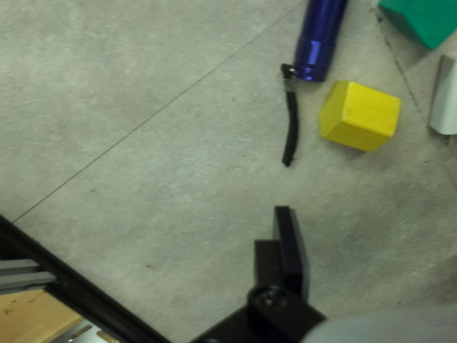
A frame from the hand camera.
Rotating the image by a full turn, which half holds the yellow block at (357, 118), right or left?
right

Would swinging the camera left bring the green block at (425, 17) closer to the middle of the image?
no

